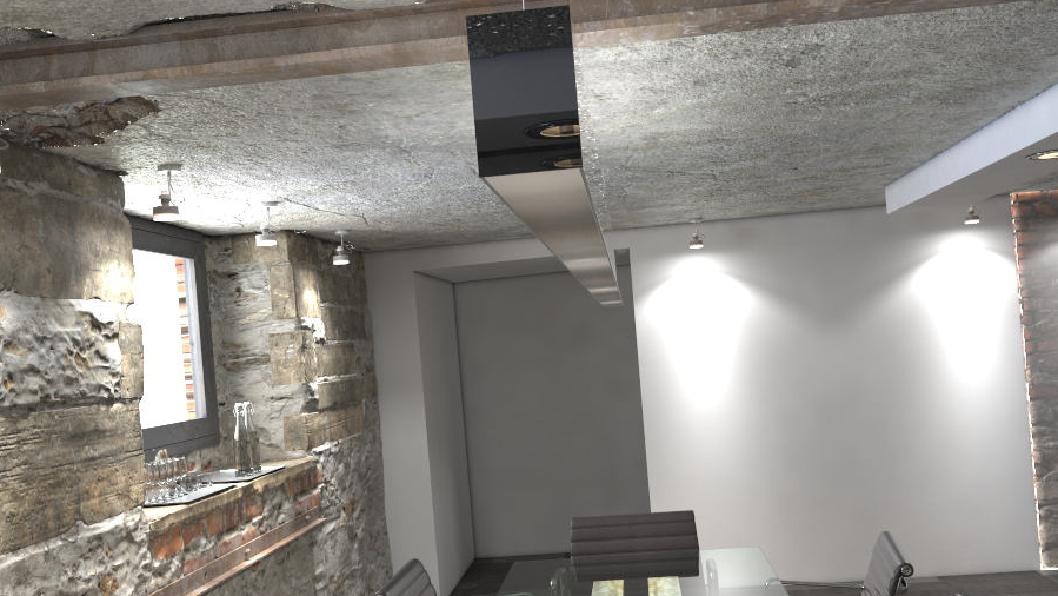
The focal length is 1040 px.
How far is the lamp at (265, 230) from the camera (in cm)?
406.8
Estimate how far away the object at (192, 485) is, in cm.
387.5
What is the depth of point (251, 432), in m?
4.335
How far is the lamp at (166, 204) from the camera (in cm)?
320.0
